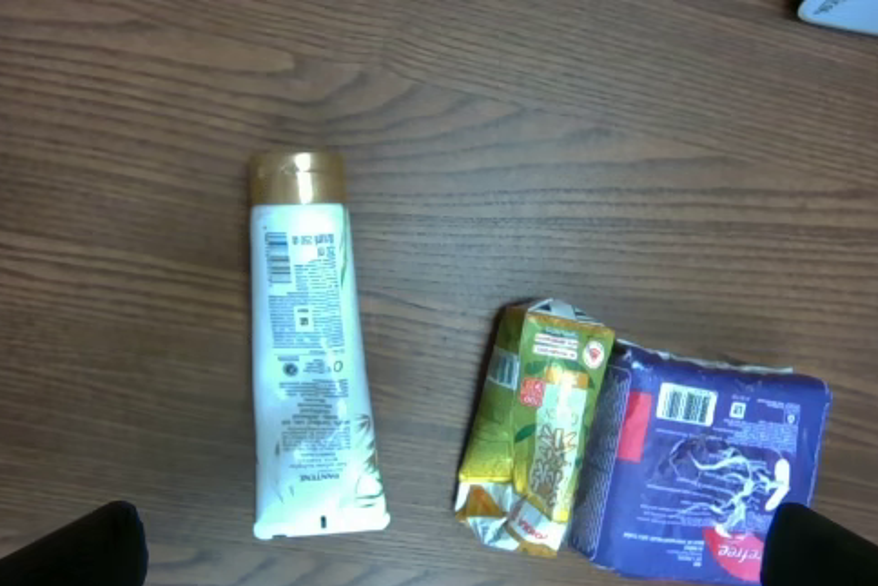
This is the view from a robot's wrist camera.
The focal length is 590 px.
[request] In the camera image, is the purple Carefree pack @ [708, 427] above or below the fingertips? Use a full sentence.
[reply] In the camera image, the purple Carefree pack @ [708, 427] is above the fingertips.
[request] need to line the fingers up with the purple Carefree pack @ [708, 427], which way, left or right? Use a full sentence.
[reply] Relative to my fingers, the purple Carefree pack @ [708, 427] is on my right.
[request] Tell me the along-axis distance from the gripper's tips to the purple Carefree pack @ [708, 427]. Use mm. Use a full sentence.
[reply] The fingertips would draw level with the purple Carefree pack @ [708, 427] after a forward move of 190mm.
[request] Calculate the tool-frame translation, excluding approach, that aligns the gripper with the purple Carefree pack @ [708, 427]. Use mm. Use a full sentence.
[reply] To center the purple Carefree pack @ [708, 427] on the tool axis, the gripper moves 144mm right and 114mm down.
